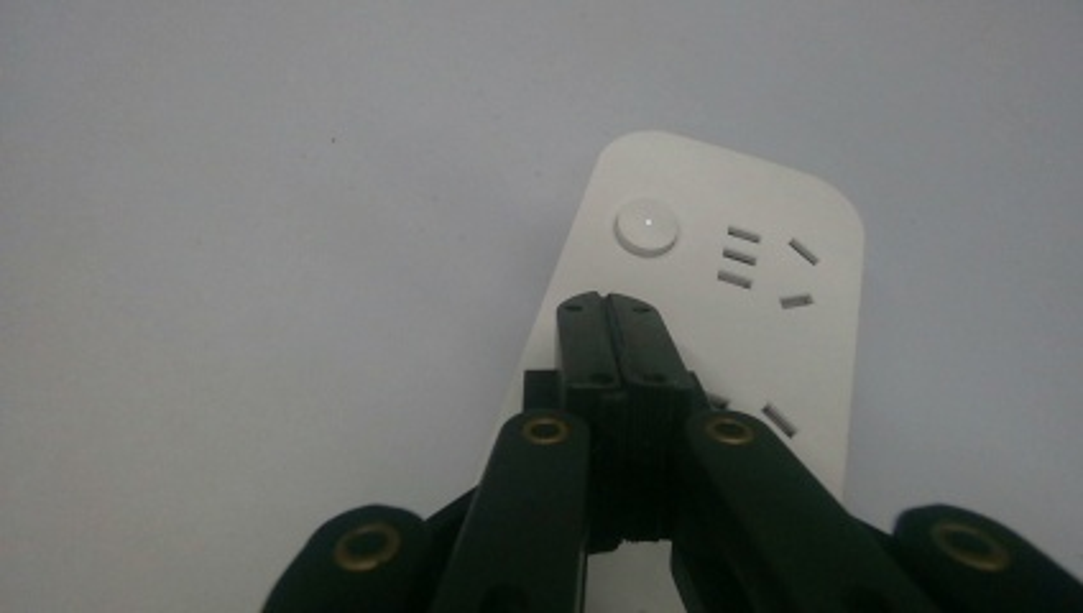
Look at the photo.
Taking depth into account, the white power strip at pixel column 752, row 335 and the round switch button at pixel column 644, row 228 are 3 cm apart.
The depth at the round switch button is 12 cm.
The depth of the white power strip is 12 cm.
